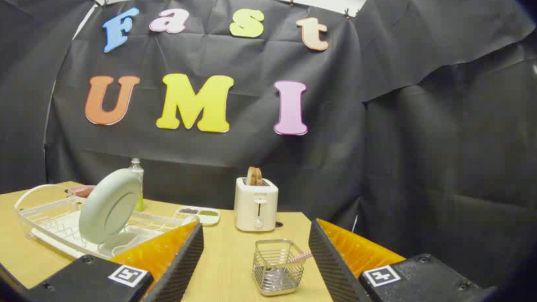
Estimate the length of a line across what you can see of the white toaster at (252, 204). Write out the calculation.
Real size ≈ 12.6 cm
Edge pixels: (234, 203), (276, 206)
Apparent size = √((276 − 234)² + (206 − 203)²) = 42 px
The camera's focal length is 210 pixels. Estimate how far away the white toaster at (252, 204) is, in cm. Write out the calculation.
Distance from the camera = focal length × real size ÷ apparent size = 210 × 12.6 ÷ 42 = 63.0 cm
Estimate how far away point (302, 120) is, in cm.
96.5
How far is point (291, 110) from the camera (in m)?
0.960
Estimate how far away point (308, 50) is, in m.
1.005
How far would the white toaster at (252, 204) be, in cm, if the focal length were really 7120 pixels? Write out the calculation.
Distance from the camera = focal length × real size ÷ apparent size = 7120 × 12.6 ÷ 42 = 2136.0 cm
